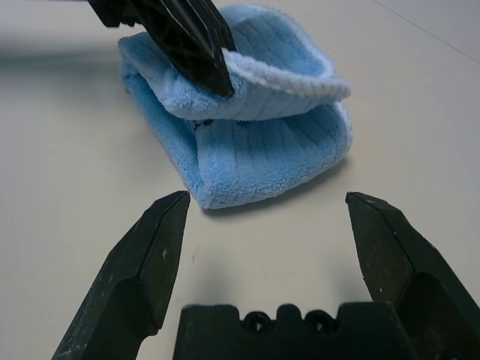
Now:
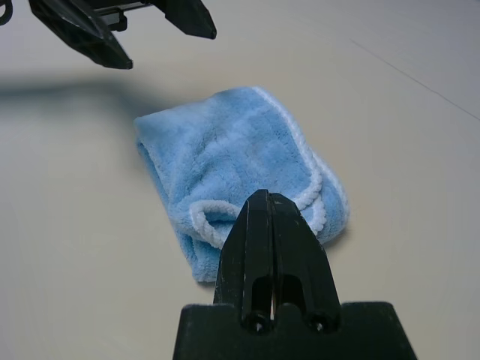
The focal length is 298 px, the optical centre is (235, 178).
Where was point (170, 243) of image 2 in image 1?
[171, 177]
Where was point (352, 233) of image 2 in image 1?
[351, 163]
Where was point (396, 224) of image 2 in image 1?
[394, 154]
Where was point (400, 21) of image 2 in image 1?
out of view
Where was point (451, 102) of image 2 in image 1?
[443, 40]
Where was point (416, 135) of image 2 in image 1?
[410, 72]
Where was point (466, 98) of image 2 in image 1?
[457, 36]
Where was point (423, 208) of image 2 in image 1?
[419, 139]
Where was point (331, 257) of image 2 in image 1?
[332, 185]
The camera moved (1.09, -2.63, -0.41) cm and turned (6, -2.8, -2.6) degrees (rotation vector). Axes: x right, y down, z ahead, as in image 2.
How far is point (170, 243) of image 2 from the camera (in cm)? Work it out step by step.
In image 1: (171, 177)
Lens distortion: small
Without the rotation = (171, 177) rotated by (-6, 2.8, 2.6) degrees = (185, 206)
Shift in y = 206 - 243 = -37 px
Pixels from centre = 206 - 178 = 28 px
Depth = (focal length · move down - pixels from centre · move ahead) / shift = (298 · (-2.63) - 28 · (-0.41)) / (-37) = (-783.74 - (-11.48)) / (-37) = -772.26 / (-37) = 20.9 cm
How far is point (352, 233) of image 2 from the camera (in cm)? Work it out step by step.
In image 1: (351, 163)
Lens distortion: small
Without the rotation = (351, 163) rotated by (-6, 2.8, 2.6) degrees = (368, 200)
Shift in y = 200 - 233 = -33 px
Pixels from centre = 200 - 178 = 22 px
Depth = (focal length · move down - pixels from centre · move ahead) / shift = (298 · (-2.63) - 22 · (-0.41)) / (-33) = (-783.74 - (-9.02)) / (-33) = -774.72 / (-33) = 23.5 cm
